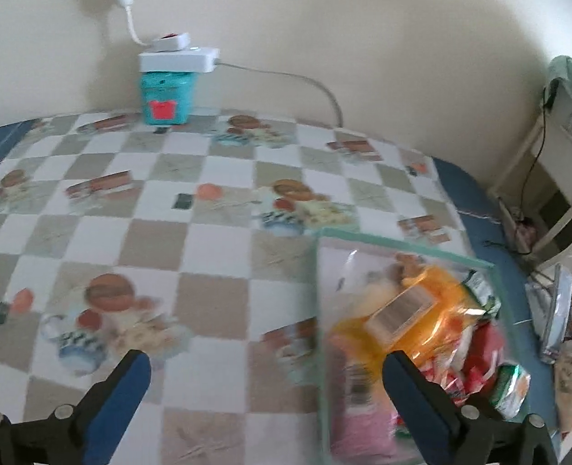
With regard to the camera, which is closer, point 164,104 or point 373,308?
point 373,308

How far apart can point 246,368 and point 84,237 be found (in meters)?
0.215

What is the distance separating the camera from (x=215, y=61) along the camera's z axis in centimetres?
34.9

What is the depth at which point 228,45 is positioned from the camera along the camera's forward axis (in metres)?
0.370

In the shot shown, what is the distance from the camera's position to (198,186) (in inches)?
12.58

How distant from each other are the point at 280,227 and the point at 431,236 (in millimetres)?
226

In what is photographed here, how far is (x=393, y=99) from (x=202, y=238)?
43.4 cm

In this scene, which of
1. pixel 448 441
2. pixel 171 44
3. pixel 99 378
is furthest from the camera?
pixel 171 44

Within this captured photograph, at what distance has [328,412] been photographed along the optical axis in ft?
0.575

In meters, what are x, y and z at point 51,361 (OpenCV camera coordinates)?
(-0.200, 0.102, 0.156)

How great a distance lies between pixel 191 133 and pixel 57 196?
216 mm

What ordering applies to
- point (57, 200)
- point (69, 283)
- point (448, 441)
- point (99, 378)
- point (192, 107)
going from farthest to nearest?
point (192, 107)
point (57, 200)
point (69, 283)
point (99, 378)
point (448, 441)

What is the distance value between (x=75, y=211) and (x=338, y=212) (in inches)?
12.62

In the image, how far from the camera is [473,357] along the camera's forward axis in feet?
0.764

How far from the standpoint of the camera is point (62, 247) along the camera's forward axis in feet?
0.741

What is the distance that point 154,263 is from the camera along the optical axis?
243 millimetres

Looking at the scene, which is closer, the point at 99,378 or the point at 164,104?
the point at 99,378

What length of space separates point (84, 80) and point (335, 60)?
0.441 meters

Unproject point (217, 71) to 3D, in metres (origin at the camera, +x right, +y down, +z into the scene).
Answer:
(-0.106, -0.276, 0.405)

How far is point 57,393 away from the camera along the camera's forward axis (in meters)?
0.142

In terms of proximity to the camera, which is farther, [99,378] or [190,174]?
[190,174]

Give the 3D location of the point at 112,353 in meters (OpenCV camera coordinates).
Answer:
(-0.141, 0.095, 0.180)

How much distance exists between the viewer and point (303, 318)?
9.64 inches
